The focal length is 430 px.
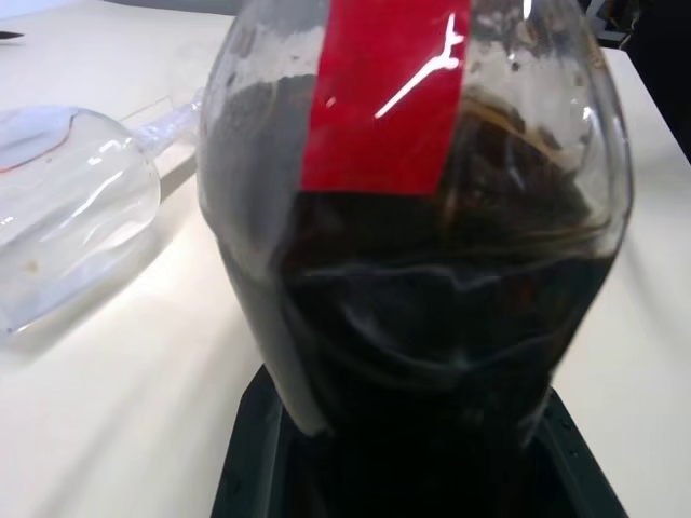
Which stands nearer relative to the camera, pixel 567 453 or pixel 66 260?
pixel 567 453

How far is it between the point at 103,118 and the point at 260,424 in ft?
0.553

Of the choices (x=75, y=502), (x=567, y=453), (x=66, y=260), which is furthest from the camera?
(x=66, y=260)

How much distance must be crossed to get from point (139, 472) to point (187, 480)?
0.014 metres

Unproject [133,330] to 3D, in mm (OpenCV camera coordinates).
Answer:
(-80, 26, 160)

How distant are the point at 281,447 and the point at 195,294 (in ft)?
0.409

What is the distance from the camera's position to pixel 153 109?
0.335 meters

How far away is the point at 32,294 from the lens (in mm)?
158

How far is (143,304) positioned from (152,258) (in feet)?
0.097

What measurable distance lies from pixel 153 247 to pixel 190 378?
0.079 m

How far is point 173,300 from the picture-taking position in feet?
0.567

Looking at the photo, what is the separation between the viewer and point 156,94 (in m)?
0.359

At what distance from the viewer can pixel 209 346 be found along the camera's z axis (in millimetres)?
155

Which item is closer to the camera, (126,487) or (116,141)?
(126,487)

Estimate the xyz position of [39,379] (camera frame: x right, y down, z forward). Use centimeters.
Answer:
(-10.3, 4.0, 14.3)

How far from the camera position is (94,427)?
130 mm

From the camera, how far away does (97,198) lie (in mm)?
171

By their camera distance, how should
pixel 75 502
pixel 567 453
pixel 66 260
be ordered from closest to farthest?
pixel 567 453
pixel 75 502
pixel 66 260

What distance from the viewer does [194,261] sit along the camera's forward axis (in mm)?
190

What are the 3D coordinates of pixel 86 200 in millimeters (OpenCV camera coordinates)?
(-102, -24, 168)

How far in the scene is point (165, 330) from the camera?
0.161m
